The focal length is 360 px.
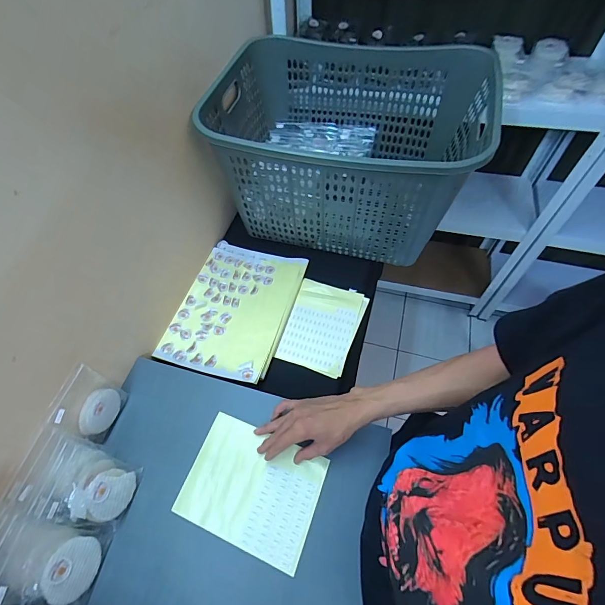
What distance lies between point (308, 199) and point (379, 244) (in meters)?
0.196

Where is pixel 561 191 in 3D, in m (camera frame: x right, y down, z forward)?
(0.792, -0.344, 1.139)

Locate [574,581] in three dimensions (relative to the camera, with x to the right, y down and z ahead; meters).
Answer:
(0.148, 0.152, 0.211)

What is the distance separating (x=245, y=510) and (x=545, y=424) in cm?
46.0

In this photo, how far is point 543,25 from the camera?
1016 millimetres

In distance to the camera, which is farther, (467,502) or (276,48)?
(276,48)

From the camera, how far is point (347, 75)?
94.2 cm

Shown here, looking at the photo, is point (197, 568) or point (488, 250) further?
point (488, 250)

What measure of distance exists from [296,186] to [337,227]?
0.459 ft

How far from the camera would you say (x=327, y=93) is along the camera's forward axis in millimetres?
985

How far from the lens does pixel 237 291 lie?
2.827ft

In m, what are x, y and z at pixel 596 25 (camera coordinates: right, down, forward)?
(0.811, -0.769, 1.019)

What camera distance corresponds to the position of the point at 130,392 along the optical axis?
2.185ft

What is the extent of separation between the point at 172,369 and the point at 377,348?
3.895 feet

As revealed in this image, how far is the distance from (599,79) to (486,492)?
1114 mm

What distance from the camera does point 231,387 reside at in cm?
66.8

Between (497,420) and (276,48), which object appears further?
(276,48)

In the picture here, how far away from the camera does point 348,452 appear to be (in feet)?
2.091

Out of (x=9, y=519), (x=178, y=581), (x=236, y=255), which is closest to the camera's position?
(x=9, y=519)

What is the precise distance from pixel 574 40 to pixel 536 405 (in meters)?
1.260

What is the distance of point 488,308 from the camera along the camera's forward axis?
66.65 inches

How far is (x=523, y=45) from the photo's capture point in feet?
3.461

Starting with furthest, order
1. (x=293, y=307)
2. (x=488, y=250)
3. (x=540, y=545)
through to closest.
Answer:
(x=488, y=250), (x=293, y=307), (x=540, y=545)
